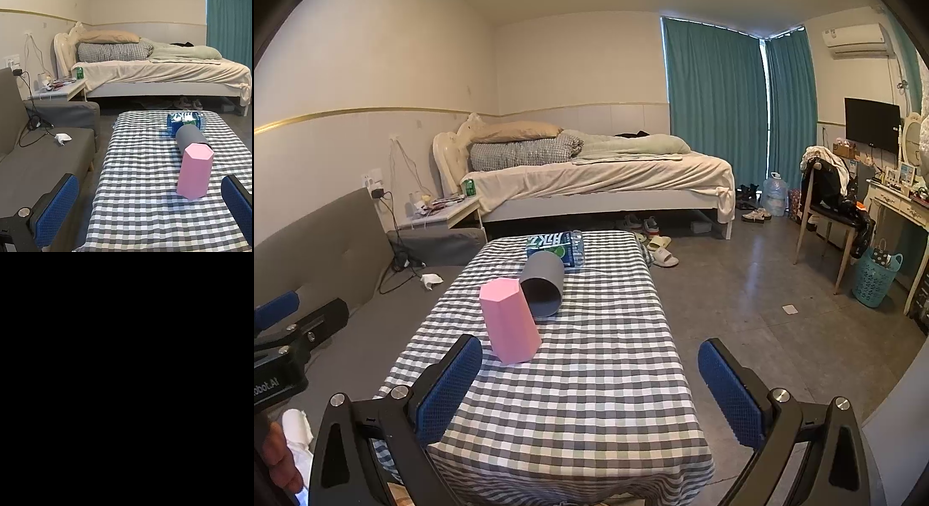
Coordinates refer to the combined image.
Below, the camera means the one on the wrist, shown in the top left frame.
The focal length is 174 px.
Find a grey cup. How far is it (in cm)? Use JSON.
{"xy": [191, 138], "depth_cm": 39.0}
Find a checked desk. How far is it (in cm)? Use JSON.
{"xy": [156, 215], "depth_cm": 27.8}
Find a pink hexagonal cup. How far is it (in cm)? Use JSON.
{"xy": [194, 171], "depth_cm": 28.6}
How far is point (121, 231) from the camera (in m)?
0.25
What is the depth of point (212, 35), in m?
2.87
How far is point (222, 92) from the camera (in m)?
1.75
